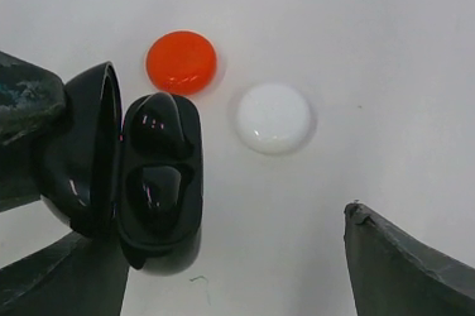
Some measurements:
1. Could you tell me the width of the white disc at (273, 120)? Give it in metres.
It measures about 0.048 metres.
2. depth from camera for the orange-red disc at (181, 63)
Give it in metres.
I'd estimate 0.335 metres.
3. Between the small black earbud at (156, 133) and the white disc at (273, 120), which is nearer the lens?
The small black earbud sits closer.
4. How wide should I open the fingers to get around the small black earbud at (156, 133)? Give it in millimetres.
Around 13 millimetres across.
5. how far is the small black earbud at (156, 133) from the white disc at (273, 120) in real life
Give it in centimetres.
Roughly 20.5 centimetres in a straight line.
